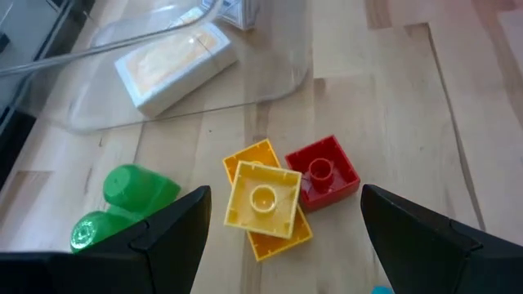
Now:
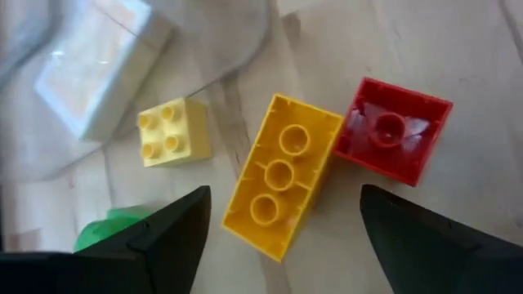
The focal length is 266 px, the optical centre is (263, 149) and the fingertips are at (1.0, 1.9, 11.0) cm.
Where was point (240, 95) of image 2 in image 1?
[268, 118]
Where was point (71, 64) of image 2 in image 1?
[152, 57]
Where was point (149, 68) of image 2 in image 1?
[207, 79]
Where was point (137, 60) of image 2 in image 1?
[203, 71]
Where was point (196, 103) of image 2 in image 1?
[235, 111]
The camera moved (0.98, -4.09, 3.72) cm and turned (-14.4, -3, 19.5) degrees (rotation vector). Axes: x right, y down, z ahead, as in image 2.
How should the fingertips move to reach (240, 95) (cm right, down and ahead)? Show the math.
Match in image 1: (268, 118)
Lens distortion: small
Corrected for the turn = (268, 118) rotated by (14.4, 3, -19.5) degrees = (259, 46)
Shift in y = 46 − 95 = -49 px
Pixels from centre = 46 − 149 = -103 px
Depth = (focal length × move down − pixels from centre × move ahead) / shift = (266 × (-4.09) − (-103) × 3.72) / (-49) = (-1087.94 − (-383.16)) / (-49) = -704.78 / (-49) = 14.4 cm
Right of the camera = (x − centre x) × depth / focal length = (240 − 263) × 14.4 / 266 = -1.2 cm
Down from the camera = (y − centre y) × depth / focal length = (95 − 149) × 14.4 / 266 = -2.9 cm
From the fingertips = (right, down, depth) − fingertips = (-1.2, -2.9, 14.4) − (1.0, 1.9, 11.0) = (-2.2, -4.8, 3.4) cm
Between the fingers? no
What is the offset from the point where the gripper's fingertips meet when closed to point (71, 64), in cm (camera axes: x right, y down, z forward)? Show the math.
Match in image 1: (152, 57)
Lens distortion: small
Corrected for the turn = (152, 57) rotated by (14.4, 3, -19.5) degrees = (119, 25)
Shift in x = 119 − 71 = 48 px
Pixels from centre = 119 − 263 = -144 px
Depth = (focal length × move right − pixels from centre × move ahead) / shift = (266 × 0.98 − (-144) × 3.72) / 48 = (260.68 − (-535.68)) / 48 = 796.36 / 48 = 16.6 cm
Right of the camera ≈ -12.2 cm
Down from the camera ≈ -5.4 cm
From the fingertips = (right, down, depth) − fingertips = (-12.2, -5.4, 16.6) − (1.0, 1.9, 11.0) = (-13.2, -7.3, 5.6) cm
Between the fingers? no
